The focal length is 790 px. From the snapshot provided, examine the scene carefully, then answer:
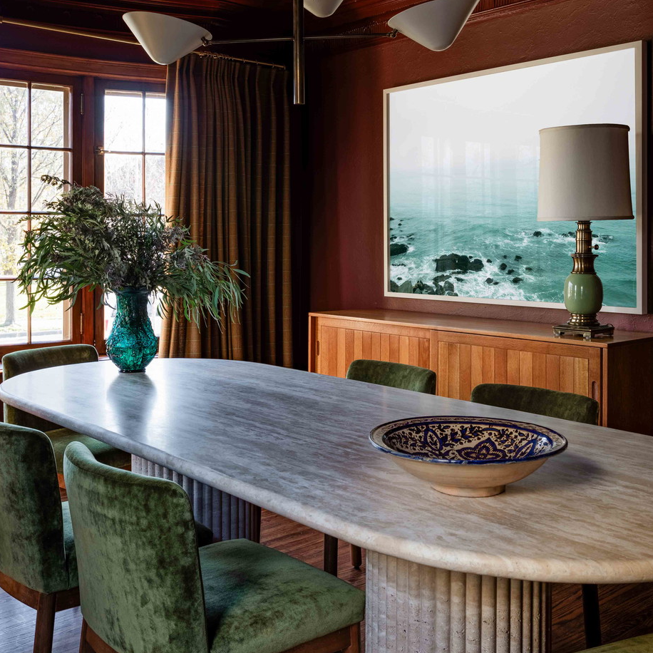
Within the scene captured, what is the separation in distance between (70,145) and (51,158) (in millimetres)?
138

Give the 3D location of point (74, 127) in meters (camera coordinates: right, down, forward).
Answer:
(-1.47, -1.16, 4.59)

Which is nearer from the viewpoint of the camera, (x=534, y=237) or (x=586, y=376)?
(x=586, y=376)

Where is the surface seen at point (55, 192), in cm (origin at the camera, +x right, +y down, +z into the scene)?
(-158, -78, 459)

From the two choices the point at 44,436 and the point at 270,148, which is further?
the point at 270,148

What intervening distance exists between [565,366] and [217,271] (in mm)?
1535

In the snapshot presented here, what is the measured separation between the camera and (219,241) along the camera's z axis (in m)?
4.87

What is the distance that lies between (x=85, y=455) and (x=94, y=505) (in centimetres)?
12

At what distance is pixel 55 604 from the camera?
6.27 ft

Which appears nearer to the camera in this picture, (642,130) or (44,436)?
(44,436)

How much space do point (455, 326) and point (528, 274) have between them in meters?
0.54

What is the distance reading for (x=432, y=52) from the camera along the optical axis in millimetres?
4496

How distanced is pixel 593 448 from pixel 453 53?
10.2 ft

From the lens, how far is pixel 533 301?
401cm

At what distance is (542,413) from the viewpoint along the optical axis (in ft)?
7.98

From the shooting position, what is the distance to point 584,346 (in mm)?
3244

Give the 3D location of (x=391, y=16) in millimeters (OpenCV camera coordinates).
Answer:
(381, -1837, 4698)

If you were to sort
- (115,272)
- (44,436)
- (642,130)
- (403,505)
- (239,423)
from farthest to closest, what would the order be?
1. (642,130)
2. (115,272)
3. (239,423)
4. (44,436)
5. (403,505)

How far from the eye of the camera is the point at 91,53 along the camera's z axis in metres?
4.57

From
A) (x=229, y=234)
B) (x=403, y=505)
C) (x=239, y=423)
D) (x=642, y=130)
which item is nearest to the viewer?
(x=403, y=505)

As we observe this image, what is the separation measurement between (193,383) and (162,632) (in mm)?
1410

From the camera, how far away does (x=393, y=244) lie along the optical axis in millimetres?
4753

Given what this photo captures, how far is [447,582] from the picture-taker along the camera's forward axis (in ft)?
4.79
